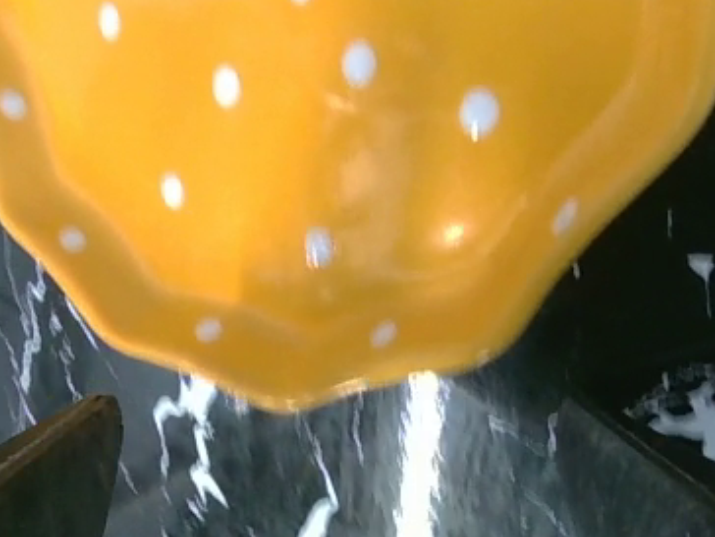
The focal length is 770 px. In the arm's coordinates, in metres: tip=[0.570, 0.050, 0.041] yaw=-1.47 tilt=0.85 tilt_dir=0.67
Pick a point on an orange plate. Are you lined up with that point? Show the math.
Orange plate: at (313, 97)
Where the gripper would land if it went straight down: (344, 409)
Offset right in the picture ≈ -0.015 m
Offset up in the picture ≈ 0.062 m
Picture right, in the arm's axes = (cos(yaw), sin(yaw)) = (cos(-1.47), sin(-1.47)) = (0.101, -0.995)
Picture up, in the arm's axes = (-sin(yaw), cos(yaw)) = (0.995, 0.101)
Move = offset right × picture right + offset up × picture up = -0.015 × (0.101, -0.995) + 0.062 × (0.995, 0.101) = (0.060, 0.021) m
Goal = tip + move = (0.570, 0.050) + (0.060, 0.021) = (0.630, 0.071) m
Distance to move = √(0.060² + 0.021²) = 0.064 m
Lined up (within 0.02 m)? 0.064 ≥ 0.02, so no
